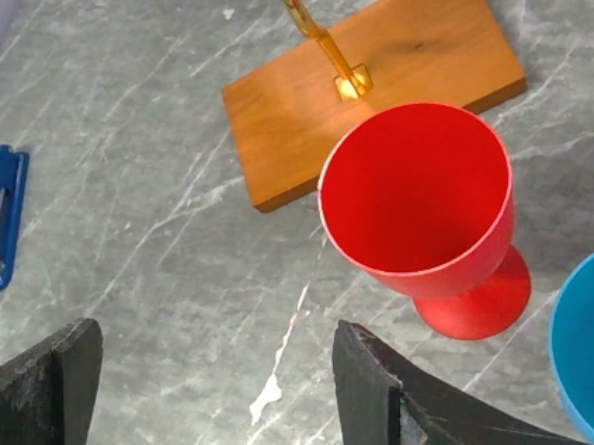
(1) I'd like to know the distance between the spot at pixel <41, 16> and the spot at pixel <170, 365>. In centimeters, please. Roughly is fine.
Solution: 47
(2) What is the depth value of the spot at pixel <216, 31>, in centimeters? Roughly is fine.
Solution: 58
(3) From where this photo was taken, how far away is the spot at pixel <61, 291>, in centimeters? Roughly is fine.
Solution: 56
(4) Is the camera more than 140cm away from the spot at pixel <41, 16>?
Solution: No.
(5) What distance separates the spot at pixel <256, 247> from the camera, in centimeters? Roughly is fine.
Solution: 49
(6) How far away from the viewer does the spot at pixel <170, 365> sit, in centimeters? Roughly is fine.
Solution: 48
